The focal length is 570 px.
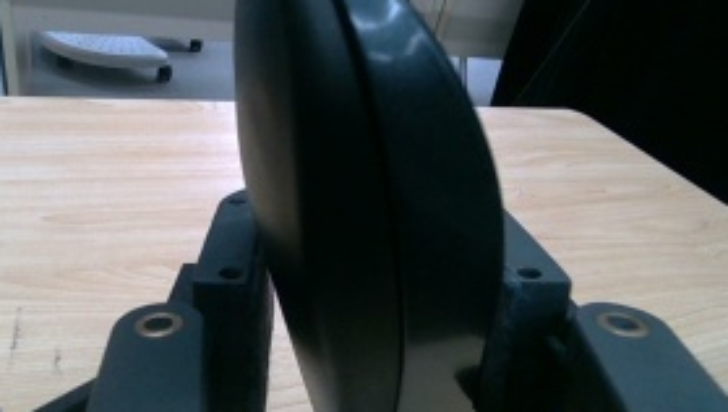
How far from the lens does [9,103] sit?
1.484 feet

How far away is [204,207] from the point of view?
0.401m

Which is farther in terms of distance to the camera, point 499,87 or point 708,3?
point 499,87

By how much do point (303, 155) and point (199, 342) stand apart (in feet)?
0.086

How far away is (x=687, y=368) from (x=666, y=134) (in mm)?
1579

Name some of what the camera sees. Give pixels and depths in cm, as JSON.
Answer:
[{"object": "round black disc", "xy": [369, 212], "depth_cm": 6.4}]

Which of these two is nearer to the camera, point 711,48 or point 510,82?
point 711,48

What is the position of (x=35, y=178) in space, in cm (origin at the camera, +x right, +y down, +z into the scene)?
(-23.5, -2.0, 37.8)

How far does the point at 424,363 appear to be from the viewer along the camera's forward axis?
70mm

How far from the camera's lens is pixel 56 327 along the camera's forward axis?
282mm

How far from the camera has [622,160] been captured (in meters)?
0.671

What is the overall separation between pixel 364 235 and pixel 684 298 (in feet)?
1.534

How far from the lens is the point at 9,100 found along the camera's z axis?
0.455m

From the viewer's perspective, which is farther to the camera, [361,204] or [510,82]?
[510,82]

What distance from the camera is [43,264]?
0.314 meters

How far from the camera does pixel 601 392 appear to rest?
66 millimetres

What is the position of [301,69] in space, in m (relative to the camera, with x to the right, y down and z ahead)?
(-0.007, -0.016, 0.064)

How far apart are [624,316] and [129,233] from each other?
33.6 centimetres
